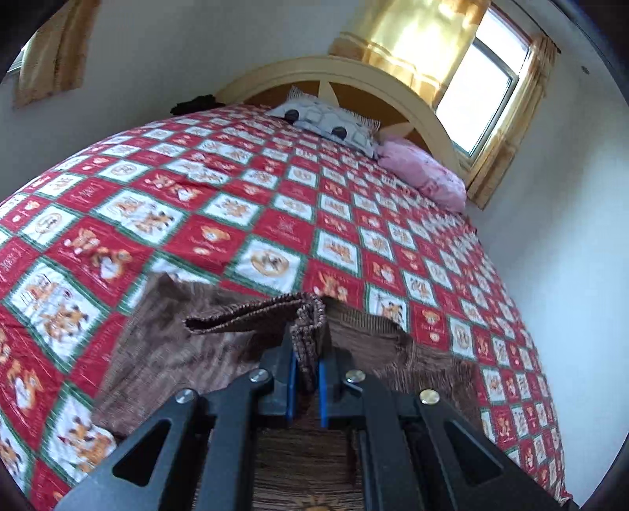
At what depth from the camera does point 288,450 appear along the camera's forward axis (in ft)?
0.55

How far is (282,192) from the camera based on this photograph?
0.50 metres

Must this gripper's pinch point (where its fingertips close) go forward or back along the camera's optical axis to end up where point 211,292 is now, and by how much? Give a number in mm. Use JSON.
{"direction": "forward", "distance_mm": 114}

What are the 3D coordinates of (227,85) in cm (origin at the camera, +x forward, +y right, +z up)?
(124.8, -55.9, 127.4)

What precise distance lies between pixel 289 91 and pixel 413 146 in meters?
0.88

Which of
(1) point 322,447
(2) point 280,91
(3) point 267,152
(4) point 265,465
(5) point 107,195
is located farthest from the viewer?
(2) point 280,91

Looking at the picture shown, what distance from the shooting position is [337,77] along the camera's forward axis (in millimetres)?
1164

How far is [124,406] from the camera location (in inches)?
5.10

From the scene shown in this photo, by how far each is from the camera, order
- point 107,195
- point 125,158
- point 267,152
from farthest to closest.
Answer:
point 267,152, point 125,158, point 107,195

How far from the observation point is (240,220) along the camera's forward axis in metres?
0.37

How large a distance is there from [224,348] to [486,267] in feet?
3.43

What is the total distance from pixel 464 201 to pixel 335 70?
3.711ft

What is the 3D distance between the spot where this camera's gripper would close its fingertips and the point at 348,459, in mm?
161

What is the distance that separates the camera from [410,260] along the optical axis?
51.6cm

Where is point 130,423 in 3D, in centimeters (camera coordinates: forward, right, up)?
(12.2, -14.1, -12.3)

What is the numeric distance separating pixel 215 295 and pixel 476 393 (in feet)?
1.35

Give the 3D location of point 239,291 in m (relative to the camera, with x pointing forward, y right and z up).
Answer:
(0.272, -0.080, -0.027)

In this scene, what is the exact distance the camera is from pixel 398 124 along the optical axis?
129.5 cm

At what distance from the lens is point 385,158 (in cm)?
114.4

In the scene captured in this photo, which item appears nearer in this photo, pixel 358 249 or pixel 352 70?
pixel 358 249

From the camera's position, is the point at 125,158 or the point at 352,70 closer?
the point at 125,158

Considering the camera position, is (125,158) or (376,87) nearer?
(125,158)

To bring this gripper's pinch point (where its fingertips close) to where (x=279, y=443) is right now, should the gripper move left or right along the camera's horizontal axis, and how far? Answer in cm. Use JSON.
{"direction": "left", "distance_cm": 2.4}

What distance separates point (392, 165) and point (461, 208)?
1.554ft

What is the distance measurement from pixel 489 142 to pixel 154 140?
1.95 metres

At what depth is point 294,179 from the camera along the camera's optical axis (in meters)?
0.58

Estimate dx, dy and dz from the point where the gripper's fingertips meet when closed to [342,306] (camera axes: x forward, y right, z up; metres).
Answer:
(0.183, 0.046, -0.015)
